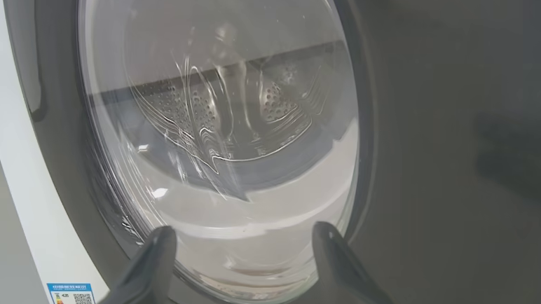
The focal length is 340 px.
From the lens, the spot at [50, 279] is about 47.6 cm away.
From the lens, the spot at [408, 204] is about 13.6 cm away.
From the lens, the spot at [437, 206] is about 12.9 cm away.
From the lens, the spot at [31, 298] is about 59.5 cm away.
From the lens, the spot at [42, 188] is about 40.9 cm away.
